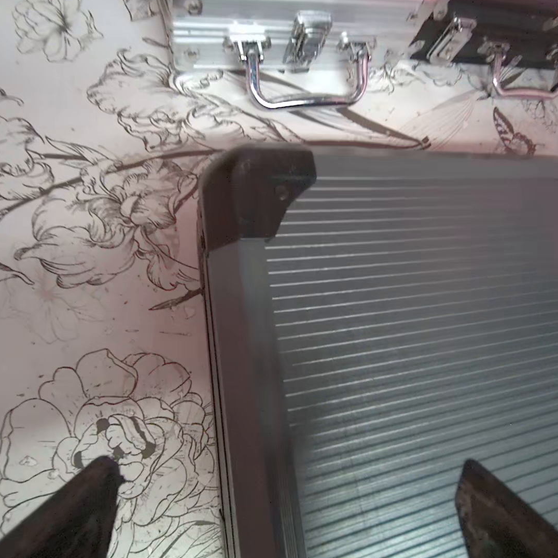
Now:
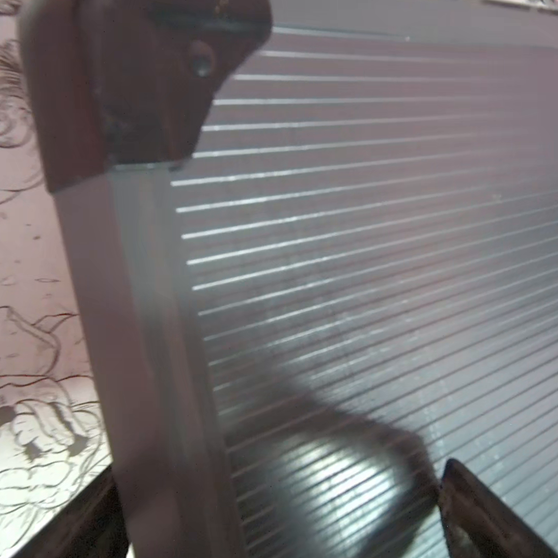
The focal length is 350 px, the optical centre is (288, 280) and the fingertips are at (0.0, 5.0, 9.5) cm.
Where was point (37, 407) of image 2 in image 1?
[122, 420]
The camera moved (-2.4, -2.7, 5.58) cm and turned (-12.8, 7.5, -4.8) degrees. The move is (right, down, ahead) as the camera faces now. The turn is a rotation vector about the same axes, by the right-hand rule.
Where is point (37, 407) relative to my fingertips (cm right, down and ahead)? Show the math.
Match in image 1: (122, 420)
Lens distortion: small
Corrected for the turn = (122, 420) rotated by (12.8, -7.5, 4.8) degrees = (65, 326)
Shift in y = 326 − 407 = -81 px
Pixels from centre = 326 − 280 = 46 px
Depth = (focal length × move down − pixels from centre × move ahead) / shift = (350 × (-2.7) − 46 × 5.58) / (-81) = (-945 − 256.68) / (-81) = -1201.68 / (-81) = 14.8 cm
Right of the camera ≈ -10.6 cm
Down from the camera ≈ 5.0 cm
From the fingertips = (right, down, depth) − fingertips = (-10.6, 5.0, 14.8) − (0.0, 5.0, 9.5) = (-10.6, 0.0, 5.3) cm
If I closed now, would that point be between the fingertips? no
